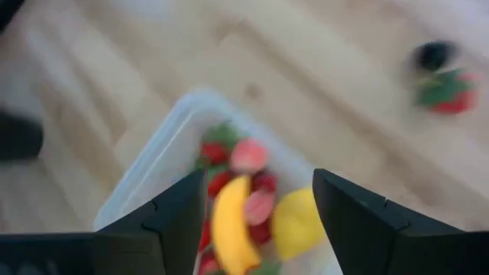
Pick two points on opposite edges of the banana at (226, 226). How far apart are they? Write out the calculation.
Actual span: about 3.3 cm
Edge pixels: (210, 229), (246, 224)
Apparent span = sqrt((246 - 210)^2 + (229 - 224)^2) = 36 px
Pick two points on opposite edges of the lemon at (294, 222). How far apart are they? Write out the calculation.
Actual span: about 5.1 cm
Edge pixels: (286, 196), (303, 252)
Apparent span = sqrt((303 - 286)^2 + (252 - 196)^2) = 59 px
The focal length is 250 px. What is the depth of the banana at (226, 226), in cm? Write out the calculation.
Distance = focal length * actual span / apparent span = 250 * 3.3 / 36 = 22.9 cm
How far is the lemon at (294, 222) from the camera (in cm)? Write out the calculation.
Distance = focal length * actual span / apparent span = 250 * 5.1 / 59 = 21.6 cm
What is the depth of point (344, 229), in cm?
8.3
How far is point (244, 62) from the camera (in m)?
0.273
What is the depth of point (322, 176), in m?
0.099
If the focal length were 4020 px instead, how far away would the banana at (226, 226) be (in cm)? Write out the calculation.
Distance = focal length * actual span / apparent span = 4020 * 3.3 / 36 = 368.5 cm
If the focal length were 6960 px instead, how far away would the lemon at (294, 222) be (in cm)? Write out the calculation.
Distance = focal length * actual span / apparent span = 6960 * 5.1 / 59 = 601.6 cm
